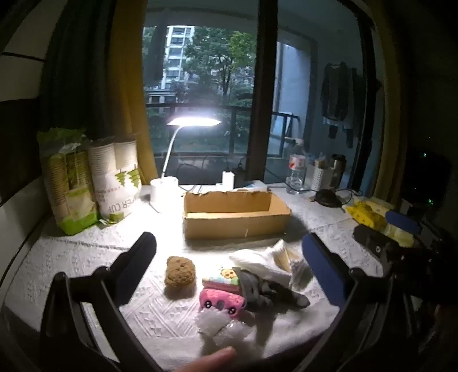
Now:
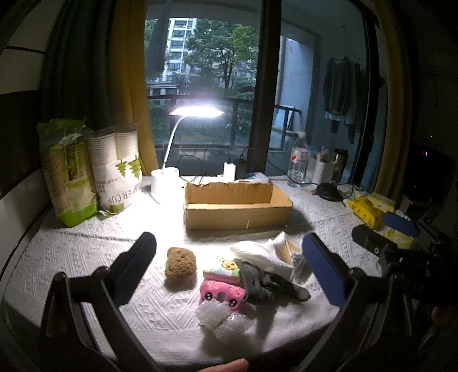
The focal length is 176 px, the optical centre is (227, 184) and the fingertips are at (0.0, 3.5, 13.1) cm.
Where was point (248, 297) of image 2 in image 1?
[247, 305]
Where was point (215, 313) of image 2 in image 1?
[214, 321]
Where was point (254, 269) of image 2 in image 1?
[253, 277]
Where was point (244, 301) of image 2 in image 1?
[243, 309]
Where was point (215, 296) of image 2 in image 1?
[214, 304]
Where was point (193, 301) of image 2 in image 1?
[192, 309]
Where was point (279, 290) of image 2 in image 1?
[278, 298]
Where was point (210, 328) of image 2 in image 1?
[209, 335]
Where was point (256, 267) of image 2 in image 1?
[254, 275]
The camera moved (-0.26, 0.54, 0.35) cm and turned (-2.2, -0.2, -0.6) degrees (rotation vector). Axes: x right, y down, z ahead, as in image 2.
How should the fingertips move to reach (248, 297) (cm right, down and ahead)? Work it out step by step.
In image 1: (247, 305)
Lens distortion: too large to triangulate
Estimated depth ≈ 20.5 cm
Right of the camera ≈ 2.9 cm
Down from the camera ≈ 15.5 cm
Offset = (right, down, depth) - fingertips = (2.9, 15.5, 20.5) - (0.0, 3.5, 13.1) = (2.9, 12.0, 7.4) cm
Between the fingers? no
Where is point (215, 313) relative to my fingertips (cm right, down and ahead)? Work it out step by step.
In image 1: (214, 321)
Lens distortion: too large to triangulate
Estimated depth ≈ 18.2 cm
Right of the camera ≈ -1.5 cm
Down from the camera ≈ 16.7 cm
Offset = (right, down, depth) - fingertips = (-1.5, 16.7, 18.2) - (0.0, 3.5, 13.1) = (-1.5, 13.2, 5.1) cm
Between the fingers? no
